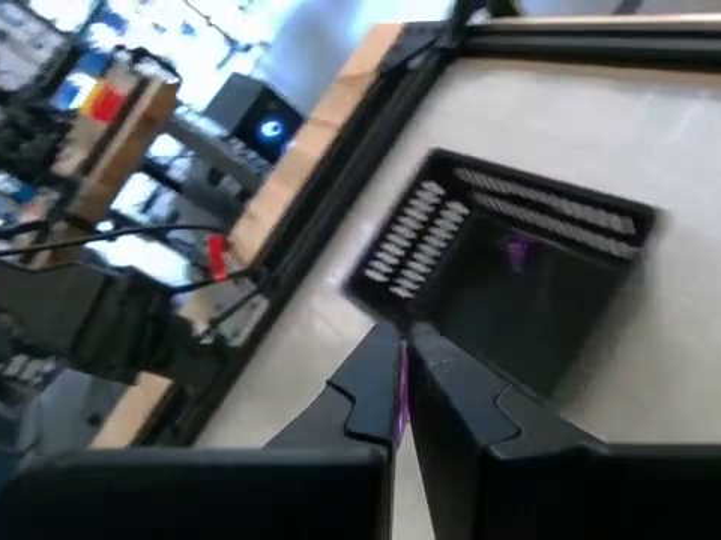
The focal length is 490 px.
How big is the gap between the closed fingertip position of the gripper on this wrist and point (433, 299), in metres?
0.225

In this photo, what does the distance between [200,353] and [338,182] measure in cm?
20.0

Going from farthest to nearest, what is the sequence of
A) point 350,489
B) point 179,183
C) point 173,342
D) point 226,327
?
point 179,183 > point 226,327 > point 173,342 > point 350,489

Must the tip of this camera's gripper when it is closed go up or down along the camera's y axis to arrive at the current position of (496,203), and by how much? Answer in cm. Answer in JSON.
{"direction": "up", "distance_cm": 6.0}

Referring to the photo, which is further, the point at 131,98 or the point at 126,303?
the point at 131,98

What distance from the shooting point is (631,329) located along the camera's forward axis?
0.242 metres

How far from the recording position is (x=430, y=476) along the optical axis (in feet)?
0.280

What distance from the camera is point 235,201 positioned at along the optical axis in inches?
84.75

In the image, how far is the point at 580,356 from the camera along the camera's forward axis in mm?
249

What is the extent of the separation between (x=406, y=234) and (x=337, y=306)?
0.107m

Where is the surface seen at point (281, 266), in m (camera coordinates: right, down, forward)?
(-0.074, -0.003, 0.462)

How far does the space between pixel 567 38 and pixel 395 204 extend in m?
0.173

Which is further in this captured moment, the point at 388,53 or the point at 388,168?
the point at 388,53

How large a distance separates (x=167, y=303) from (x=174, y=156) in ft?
7.952

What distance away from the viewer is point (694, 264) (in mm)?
235

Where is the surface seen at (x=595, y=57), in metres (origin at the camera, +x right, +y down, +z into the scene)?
(0.156, -0.141, 0.324)

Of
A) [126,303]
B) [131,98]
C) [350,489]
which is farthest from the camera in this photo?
[131,98]

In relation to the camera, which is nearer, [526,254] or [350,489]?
[350,489]

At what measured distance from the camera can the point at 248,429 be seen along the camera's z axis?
1.349 ft

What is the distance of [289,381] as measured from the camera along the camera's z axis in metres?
0.403

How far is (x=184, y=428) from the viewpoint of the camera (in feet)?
1.456

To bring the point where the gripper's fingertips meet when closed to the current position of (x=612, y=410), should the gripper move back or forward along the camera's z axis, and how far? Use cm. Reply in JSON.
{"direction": "forward", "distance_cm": 12.3}

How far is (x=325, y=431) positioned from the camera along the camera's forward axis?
0.062 meters

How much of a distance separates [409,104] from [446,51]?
5.4 cm

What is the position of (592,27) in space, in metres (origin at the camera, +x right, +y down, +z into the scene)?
(0.156, -0.163, 0.328)

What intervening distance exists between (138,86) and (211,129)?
22.7 centimetres

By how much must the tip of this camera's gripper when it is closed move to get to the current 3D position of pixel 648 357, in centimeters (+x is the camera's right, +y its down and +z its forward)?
(12.5, 2.4, 12.3)
